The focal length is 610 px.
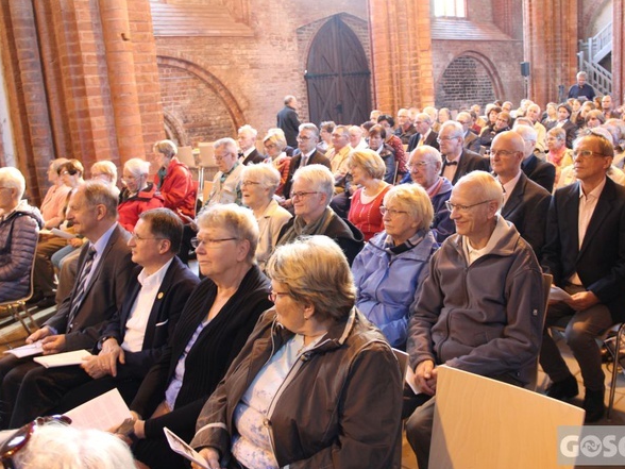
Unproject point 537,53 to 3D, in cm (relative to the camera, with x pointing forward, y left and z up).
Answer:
(1756, -657, 528)

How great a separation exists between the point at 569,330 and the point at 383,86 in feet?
35.2

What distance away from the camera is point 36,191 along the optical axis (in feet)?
27.6

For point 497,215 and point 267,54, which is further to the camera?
point 267,54

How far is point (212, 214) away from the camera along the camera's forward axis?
2881 mm

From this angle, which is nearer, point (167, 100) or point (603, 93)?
point (167, 100)

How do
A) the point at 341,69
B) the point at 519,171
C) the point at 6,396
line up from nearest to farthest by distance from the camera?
1. the point at 6,396
2. the point at 519,171
3. the point at 341,69

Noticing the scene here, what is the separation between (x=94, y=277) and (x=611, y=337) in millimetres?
3090

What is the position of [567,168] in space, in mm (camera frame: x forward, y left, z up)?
(5735, -2434, 630)

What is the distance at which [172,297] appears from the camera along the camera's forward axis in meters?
3.15

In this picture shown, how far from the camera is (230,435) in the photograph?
227 cm

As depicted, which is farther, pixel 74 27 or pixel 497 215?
pixel 74 27

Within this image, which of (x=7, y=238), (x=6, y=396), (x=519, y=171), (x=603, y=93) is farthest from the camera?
(x=603, y=93)

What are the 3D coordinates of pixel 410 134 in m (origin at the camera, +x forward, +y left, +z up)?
(10.86, -1.77, 1.80)

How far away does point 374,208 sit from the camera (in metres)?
4.60

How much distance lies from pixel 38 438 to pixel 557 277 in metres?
3.20

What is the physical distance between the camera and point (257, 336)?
2.37m

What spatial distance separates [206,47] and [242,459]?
13.2 meters

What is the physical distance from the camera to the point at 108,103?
805 cm

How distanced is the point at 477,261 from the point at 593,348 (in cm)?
103

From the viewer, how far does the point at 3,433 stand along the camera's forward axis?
1.24 meters

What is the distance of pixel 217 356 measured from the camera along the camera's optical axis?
2668 millimetres

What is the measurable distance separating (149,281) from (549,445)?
217cm
